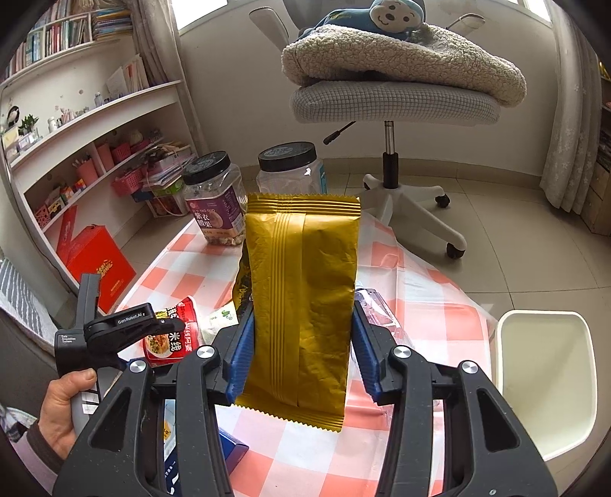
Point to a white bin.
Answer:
(546, 382)

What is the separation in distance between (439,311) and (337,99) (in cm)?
35.9

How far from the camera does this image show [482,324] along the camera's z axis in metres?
0.235

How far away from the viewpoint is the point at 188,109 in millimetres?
1026

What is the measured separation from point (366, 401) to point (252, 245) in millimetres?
206

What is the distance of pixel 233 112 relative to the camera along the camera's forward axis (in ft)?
3.564

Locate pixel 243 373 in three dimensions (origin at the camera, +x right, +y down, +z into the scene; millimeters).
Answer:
(-24, 49, 81)

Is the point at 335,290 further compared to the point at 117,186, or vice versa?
the point at 117,186

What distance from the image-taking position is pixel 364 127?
40.67 inches

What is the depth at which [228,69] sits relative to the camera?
3.001ft

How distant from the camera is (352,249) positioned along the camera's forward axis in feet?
0.335

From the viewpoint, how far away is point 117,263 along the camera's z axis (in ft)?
2.580

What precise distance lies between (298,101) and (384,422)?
1.608 feet

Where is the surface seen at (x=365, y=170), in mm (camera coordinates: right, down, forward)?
(319, -420, 1174)

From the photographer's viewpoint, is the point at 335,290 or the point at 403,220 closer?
the point at 335,290

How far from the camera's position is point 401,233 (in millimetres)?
776

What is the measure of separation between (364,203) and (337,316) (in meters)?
0.706

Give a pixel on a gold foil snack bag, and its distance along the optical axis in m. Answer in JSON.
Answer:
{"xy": [306, 298], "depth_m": 0.104}

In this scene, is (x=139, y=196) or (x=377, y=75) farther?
(x=139, y=196)
